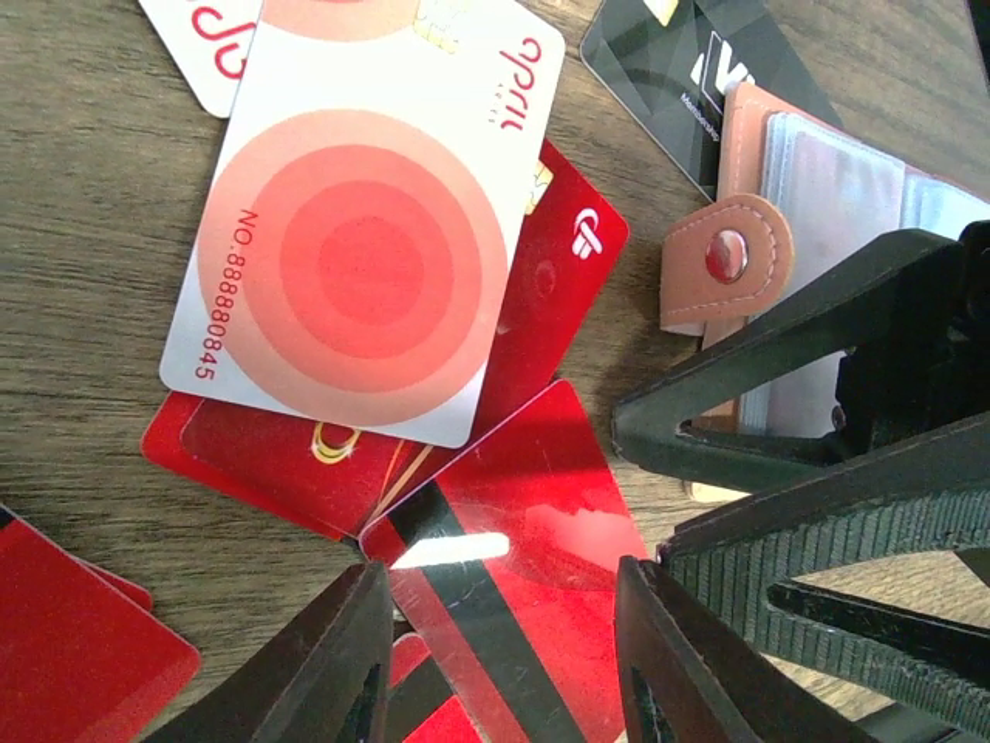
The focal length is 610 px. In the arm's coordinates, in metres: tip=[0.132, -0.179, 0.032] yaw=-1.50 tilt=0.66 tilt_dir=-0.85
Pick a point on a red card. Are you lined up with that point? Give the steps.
Red card: pixel (503, 550)
Spot straight below the gripper: (438, 553)
Error right in the picture ≈ 0.015 m
Error up in the picture ≈ -0.002 m
Picture right, in the arm's axes = (cos(yaw), sin(yaw)) = (cos(-1.50), sin(-1.50)) = (0.071, -0.997)
Picture up, in the arm's axes = (-sin(yaw), cos(yaw)) = (0.997, 0.071)
Move = error right × picture right + error up × picture up = 0.015 × (0.071, -0.997) + (-0.002) × (0.997, 0.071) = (-0.001, -0.015) m
New position = tip + move = (0.132, -0.179) + (-0.001, -0.015) = (0.131, -0.194) m
Length of the move = √((-0.001)² + (-0.015)²) = 0.015 m
Lined up (within 0.02 m)? 0.015 < 0.02, so yes
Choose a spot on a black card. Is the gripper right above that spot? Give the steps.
Black card: pixel (669, 58)
Spot straight below the gripper: (438, 553)
Error right in the picture ≈ 0.061 m
Error up in the picture ≈ 0.106 m
Picture right, in the arm's axes = (cos(yaw), sin(yaw)) = (cos(-1.50), sin(-1.50)) = (0.071, -0.997)
Picture up, in the arm's axes = (-sin(yaw), cos(yaw)) = (0.997, 0.071)
Move = error right × picture right + error up × picture up = 0.061 × (0.071, -0.997) + 0.106 × (0.997, 0.071) = (0.110, -0.053) m
New position = tip + move = (0.132, -0.179) + (0.110, -0.053) = (0.242, -0.232) m
Length of the move = √(0.110² + (-0.053)²) = 0.122 m
Lined up (within 0.02 m)? 0.122 ≥ 0.02, so no
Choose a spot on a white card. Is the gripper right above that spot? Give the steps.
White card: pixel (345, 285)
Spot straight below the gripper: (438, 553)
Error right in the picture ≈ -0.018 m
Error up in the picture ≈ 0.049 m
Picture right, in the arm's axes = (cos(yaw), sin(yaw)) = (cos(-1.50), sin(-1.50)) = (0.071, -0.997)
Picture up, in the arm's axes = (-sin(yaw), cos(yaw)) = (0.997, 0.071)
Move = error right × picture right + error up × picture up = -0.018 × (0.071, -0.997) + 0.049 × (0.997, 0.071) = (0.048, 0.021) m
New position = tip + move = (0.132, -0.179) + (0.048, 0.021) = (0.180, -0.158) m
Length of the move = √(0.048² + 0.021²) = 0.052 m
Lined up (within 0.02 m)? 0.052 ≥ 0.02, so no
